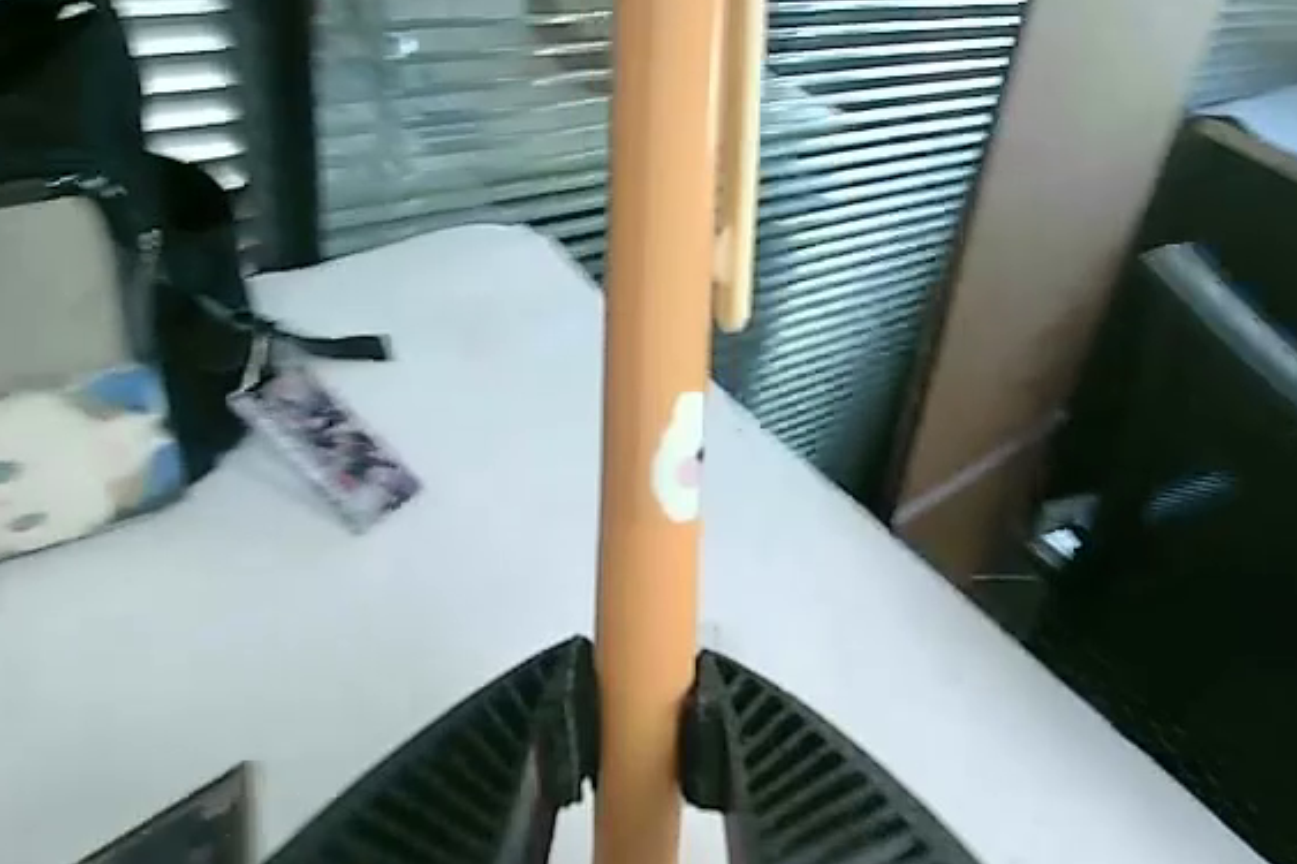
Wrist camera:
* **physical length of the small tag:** 4 in
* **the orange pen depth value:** 5 in
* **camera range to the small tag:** 22 in
